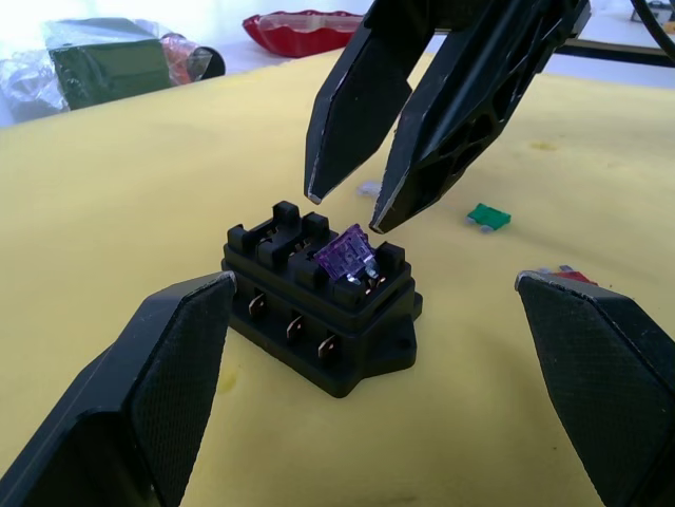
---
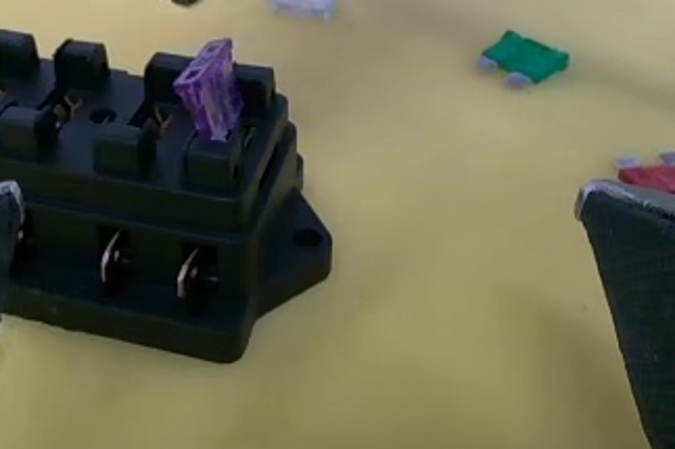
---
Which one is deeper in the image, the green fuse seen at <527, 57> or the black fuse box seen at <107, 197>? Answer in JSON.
{"value": "green fuse"}

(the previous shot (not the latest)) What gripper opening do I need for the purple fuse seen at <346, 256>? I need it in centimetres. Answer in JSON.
{"value_cm": 1.7}

